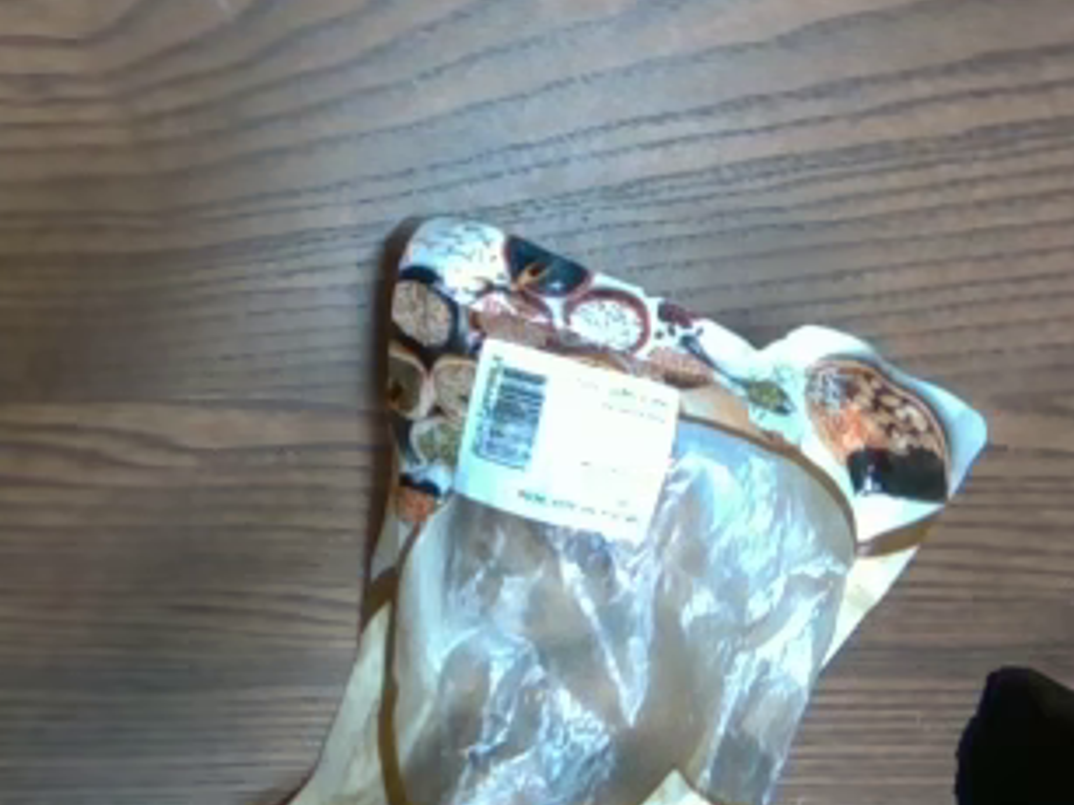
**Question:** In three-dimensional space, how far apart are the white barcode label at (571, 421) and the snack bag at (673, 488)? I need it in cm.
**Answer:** ~2.9cm

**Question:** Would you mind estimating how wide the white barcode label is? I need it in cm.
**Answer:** ~4.8cm

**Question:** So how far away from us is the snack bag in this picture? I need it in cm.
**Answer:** ~27.1cm

